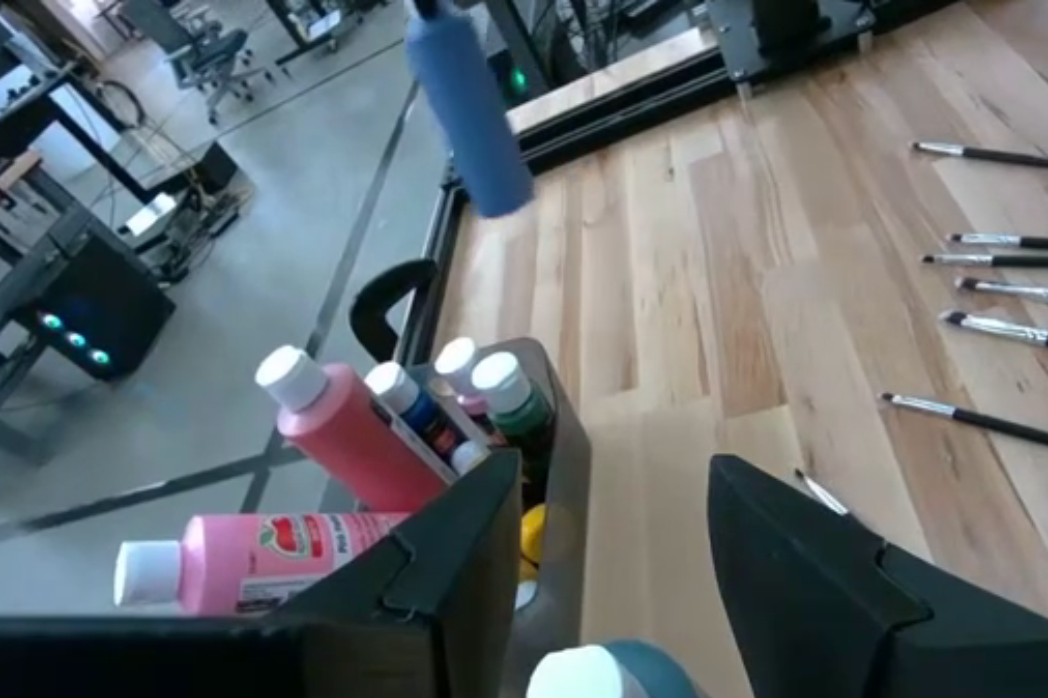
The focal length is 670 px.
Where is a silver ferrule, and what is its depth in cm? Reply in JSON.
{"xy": [922, 404], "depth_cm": 35.0}
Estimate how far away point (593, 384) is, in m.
0.47
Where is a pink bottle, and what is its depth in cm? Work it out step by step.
Location: (338, 425)
Edge pixels: (318, 460), (376, 402)
Size in pixels = sqrt((376 - 318)^2 + (460 - 402)^2) = 82 px
True size ≈ 4.2 cm
Depth = focal length * true size / size in pixels = 670 * 4.2 / 82 = 34.3 cm
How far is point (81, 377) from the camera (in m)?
3.29
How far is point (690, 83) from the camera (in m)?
0.65
